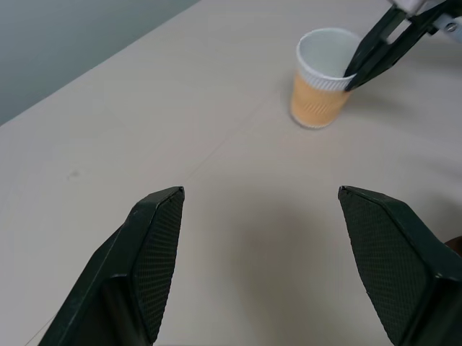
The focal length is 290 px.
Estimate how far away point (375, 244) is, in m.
0.077
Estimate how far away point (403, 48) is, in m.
0.244
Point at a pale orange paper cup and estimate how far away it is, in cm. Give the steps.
Location: (326, 50)
Endpoints: (313, 128), (331, 28)
Span in pixels = √((331 - 313)² + (128 - 28)²) = 102 px
Real span ≈ 10.7 cm
Distance = focal length · real span / span in pixels = 290 · 10.7 / 102 = 30.4 cm
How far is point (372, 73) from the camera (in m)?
0.259
